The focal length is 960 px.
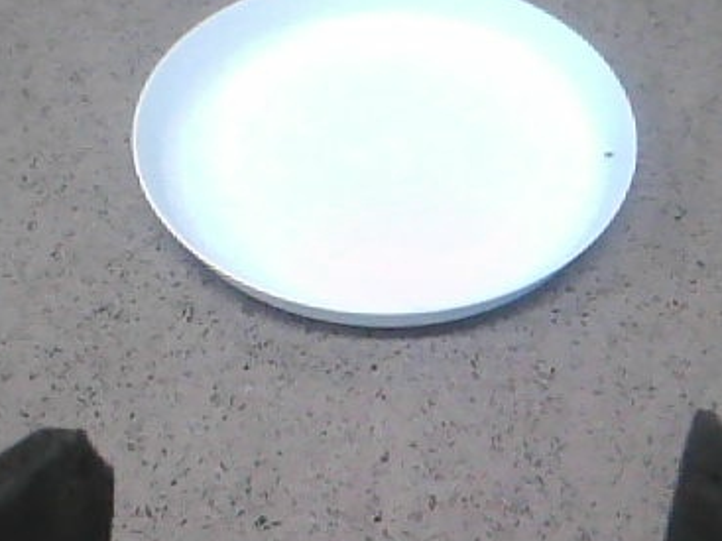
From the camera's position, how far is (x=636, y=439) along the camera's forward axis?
0.29m

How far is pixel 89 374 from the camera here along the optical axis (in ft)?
1.02

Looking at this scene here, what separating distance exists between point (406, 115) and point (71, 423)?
0.584 feet

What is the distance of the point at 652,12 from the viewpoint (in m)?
0.43

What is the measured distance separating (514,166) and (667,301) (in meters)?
0.08

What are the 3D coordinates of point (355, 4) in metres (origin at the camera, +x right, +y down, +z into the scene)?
(-0.002, -0.114, 0.417)

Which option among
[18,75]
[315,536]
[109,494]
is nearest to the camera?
[109,494]

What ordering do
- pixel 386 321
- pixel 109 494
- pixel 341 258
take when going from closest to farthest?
pixel 109 494 → pixel 386 321 → pixel 341 258

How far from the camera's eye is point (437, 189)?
14.26 inches

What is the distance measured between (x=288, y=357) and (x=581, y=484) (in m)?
0.10

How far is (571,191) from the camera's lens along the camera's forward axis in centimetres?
35.7

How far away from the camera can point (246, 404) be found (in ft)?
0.99

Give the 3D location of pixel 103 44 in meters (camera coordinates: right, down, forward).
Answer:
(-0.110, -0.097, 0.419)

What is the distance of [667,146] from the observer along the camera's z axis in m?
0.38

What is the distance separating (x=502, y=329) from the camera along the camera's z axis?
1.053 feet

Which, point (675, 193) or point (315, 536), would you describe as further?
point (675, 193)

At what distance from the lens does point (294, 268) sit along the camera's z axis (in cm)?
33.6

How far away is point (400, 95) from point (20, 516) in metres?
0.32

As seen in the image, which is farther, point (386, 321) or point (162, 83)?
point (162, 83)

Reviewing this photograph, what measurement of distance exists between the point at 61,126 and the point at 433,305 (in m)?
0.17

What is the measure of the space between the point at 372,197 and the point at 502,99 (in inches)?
3.01

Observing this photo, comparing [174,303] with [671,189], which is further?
[671,189]

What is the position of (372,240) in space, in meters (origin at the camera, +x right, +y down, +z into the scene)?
(0.004, -0.011, 0.345)
